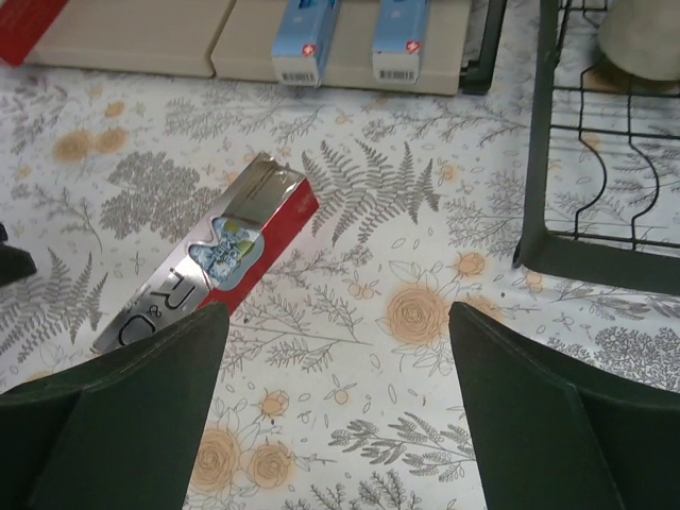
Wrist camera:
(1) From the tips of the fingers, how far is it to the red toothpaste carton located at [223, 257] (mm)?
Solution: 165 millimeters
(2) Is the cream board located at [140, 36] leftwards compared to the claw? Write 1 for yes and 0 for no.
Solution: 1
(3) How far is it, along the gripper's heading, from the fingertips to the cream board located at [140, 36] (mm)?
Solution: 354 millimeters
(4) The blue carton located at [301, 48] is on the left or the right of the end effector?
Solution: left
(5) How far does the arm still need to advance before the fingertips are even with the blue carton located at [301, 48] (mm)?
Solution: 256 millimeters
